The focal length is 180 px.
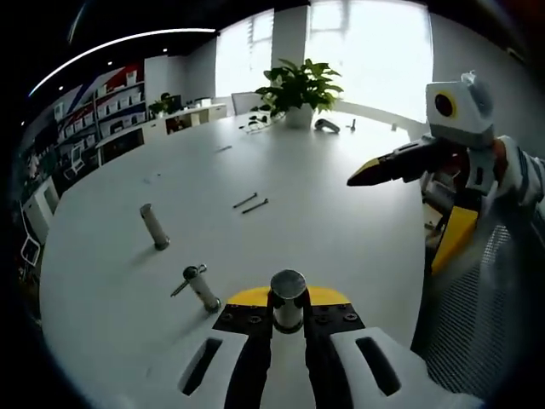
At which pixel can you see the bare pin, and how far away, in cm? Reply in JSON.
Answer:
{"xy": [154, 227], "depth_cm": 18.8}

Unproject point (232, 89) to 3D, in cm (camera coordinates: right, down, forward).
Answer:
(-112.3, -251.9, 311.8)

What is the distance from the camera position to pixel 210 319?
0.14 metres

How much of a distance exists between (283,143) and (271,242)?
437mm

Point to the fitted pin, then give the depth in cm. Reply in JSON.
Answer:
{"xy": [202, 287], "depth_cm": 12.6}

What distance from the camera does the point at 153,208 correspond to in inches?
10.96

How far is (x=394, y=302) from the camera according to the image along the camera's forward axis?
158 mm

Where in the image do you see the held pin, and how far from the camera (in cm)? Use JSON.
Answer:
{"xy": [289, 299], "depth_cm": 8.9}

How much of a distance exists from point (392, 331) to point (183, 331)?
21.1 cm

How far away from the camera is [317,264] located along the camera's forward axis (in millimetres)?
205

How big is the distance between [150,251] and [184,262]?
0.217 feet

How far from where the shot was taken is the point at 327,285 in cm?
18.3

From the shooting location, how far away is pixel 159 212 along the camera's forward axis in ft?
0.88

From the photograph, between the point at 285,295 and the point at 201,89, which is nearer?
the point at 285,295

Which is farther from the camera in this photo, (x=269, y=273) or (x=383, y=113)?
(x=383, y=113)

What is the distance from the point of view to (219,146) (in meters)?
0.55

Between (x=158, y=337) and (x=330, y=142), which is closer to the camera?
(x=158, y=337)

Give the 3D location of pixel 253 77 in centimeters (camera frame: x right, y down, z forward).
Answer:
(-59.7, -246.4, 272.5)

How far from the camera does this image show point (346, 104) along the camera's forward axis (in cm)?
206.2

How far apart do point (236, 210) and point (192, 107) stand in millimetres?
3695
